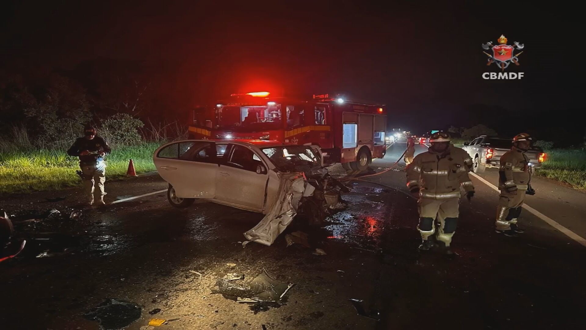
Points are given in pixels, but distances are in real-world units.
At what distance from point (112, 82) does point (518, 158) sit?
90.2 ft

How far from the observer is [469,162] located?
464 centimetres

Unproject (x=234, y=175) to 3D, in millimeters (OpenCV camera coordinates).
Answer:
(-962, 167, 6328)

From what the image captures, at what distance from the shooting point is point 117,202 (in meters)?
7.99

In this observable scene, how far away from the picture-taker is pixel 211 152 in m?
6.96

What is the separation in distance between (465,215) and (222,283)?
5021mm

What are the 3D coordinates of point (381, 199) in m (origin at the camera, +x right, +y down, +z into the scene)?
(1.95, 0.77, 8.56)

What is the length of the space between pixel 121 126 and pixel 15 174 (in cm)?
737

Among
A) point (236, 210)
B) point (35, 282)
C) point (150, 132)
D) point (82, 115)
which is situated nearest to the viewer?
point (35, 282)

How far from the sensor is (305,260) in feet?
15.4

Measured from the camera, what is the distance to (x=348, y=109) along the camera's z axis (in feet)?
43.2

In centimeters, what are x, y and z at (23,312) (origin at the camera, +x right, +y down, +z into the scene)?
(-230, 126, 329)

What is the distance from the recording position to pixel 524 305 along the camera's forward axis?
11.6ft

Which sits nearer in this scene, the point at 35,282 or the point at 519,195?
the point at 35,282

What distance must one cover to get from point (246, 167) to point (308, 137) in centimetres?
532

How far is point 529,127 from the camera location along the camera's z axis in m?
67.8

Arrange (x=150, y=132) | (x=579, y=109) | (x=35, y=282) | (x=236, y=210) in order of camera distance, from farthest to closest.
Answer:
(x=579, y=109) > (x=150, y=132) > (x=236, y=210) > (x=35, y=282)

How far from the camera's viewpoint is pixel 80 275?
4137 mm

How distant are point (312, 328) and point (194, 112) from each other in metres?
10.2

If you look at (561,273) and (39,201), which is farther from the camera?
(39,201)

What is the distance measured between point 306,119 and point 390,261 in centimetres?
720

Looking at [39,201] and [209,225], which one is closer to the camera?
[209,225]

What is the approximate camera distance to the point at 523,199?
5.65 m
